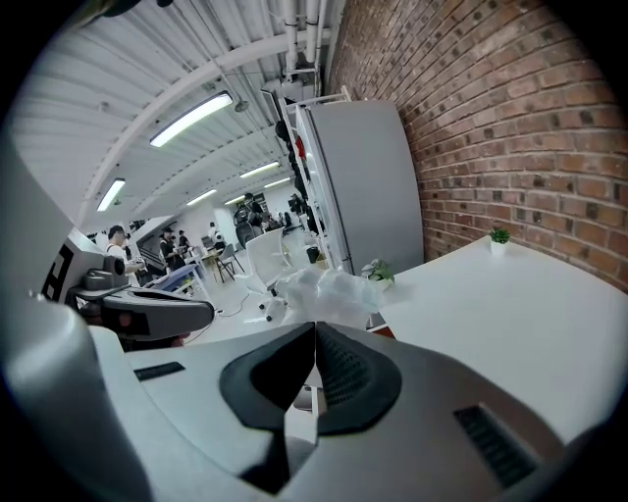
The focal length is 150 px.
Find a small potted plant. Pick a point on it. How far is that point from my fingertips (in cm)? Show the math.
Where the fingertips would meet: pixel (307, 319), depth ≈ 10.7 cm
Small potted plant: pixel (376, 271), depth ≈ 36.6 cm
Forward = object depth - fingertip depth = 36.6 - 10.7 = 25.9 cm
Right of the fingertips ≈ 16.2 cm
Down from the fingertips ≈ 0.1 cm
Straight-line distance = √(forward² + right² + down²) = √(25.9² + 16.2² + 0.1²) = 30.5 cm
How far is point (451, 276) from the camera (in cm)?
32.9
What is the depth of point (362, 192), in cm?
71.7
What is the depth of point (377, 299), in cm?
12.8
